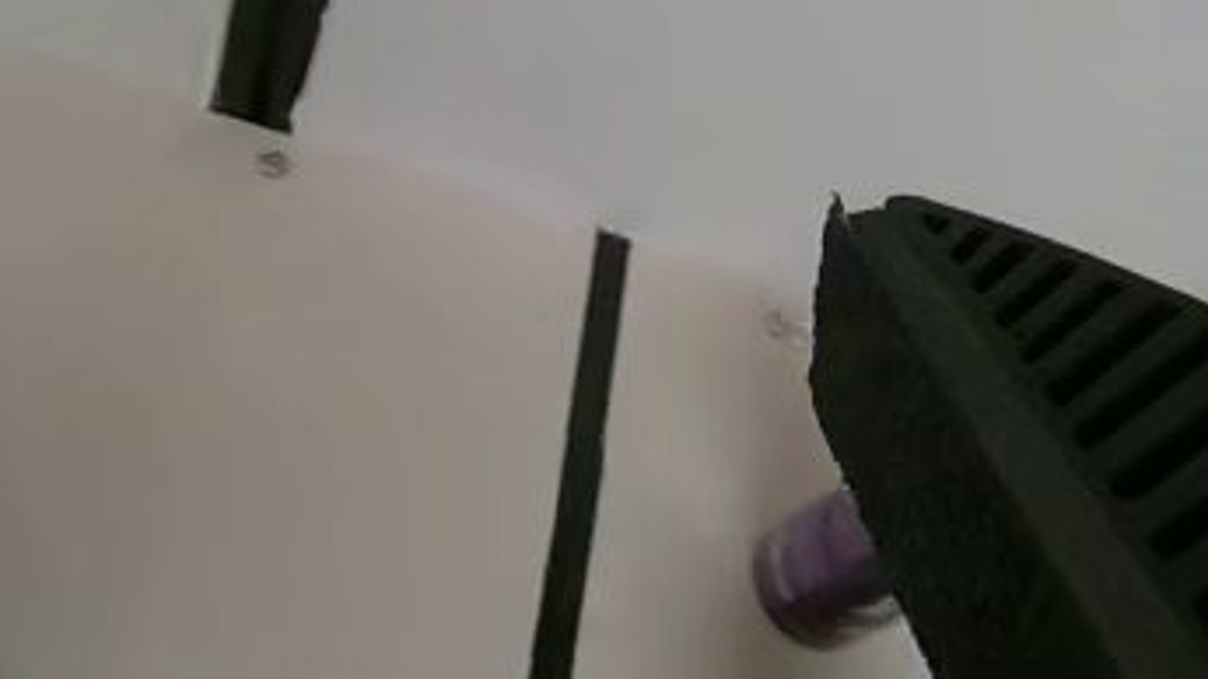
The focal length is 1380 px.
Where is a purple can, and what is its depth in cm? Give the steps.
Position in the image: (824, 575)
Opposite edges: (792, 517), (845, 643)
Span in the image = √((845 - 792)² + (643 - 517)²) = 137 px
Physical span ≈ 5.6 cm
Depth = focal length × physical span / span in the image = 1380 × 5.6 / 137 = 56.4 cm
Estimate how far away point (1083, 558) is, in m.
0.07
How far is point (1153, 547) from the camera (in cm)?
7.5
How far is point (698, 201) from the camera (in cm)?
64.5
